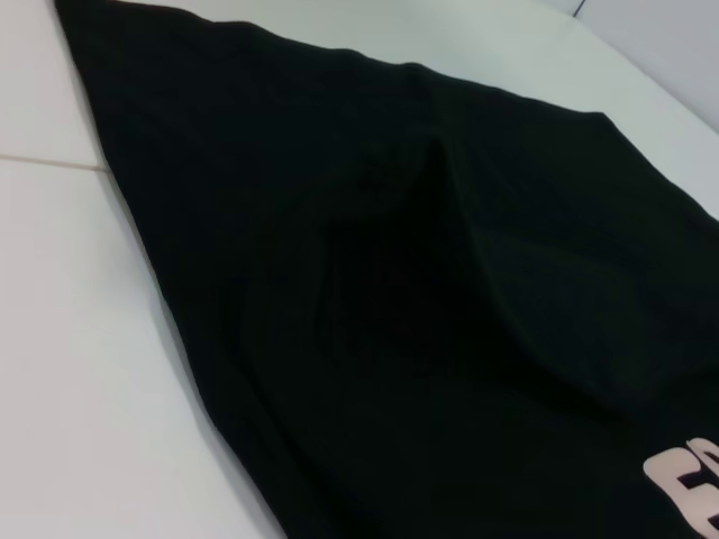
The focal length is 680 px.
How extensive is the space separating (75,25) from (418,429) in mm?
283

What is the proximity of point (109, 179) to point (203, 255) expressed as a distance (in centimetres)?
5.6

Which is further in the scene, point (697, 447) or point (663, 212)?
point (663, 212)

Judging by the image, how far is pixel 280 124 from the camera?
0.388 meters

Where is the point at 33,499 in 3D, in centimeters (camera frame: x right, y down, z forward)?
(-8.4, 6.0, 18.2)

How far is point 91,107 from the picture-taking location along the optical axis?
0.323 meters

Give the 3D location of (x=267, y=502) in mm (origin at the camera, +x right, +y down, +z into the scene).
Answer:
(-26, 70, 211)

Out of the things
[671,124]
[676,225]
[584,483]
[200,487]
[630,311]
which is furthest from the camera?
[671,124]

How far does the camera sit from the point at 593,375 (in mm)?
329

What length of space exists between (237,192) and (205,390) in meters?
0.119

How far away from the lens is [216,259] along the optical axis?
280mm

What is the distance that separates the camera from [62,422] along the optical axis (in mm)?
202

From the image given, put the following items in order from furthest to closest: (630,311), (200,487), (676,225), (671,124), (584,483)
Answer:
(671,124), (676,225), (630,311), (584,483), (200,487)

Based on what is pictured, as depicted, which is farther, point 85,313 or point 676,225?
point 676,225

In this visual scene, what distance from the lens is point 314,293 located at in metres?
0.286

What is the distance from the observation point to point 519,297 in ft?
1.156

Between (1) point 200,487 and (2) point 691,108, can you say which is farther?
(2) point 691,108

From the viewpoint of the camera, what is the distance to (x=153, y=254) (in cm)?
26.8

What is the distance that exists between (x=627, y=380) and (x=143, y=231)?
0.785ft

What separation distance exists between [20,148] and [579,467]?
260 mm

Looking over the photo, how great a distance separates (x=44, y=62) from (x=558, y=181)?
0.350 m

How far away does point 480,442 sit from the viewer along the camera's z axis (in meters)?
0.265

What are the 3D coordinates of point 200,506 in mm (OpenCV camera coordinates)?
(-44, 68, 201)
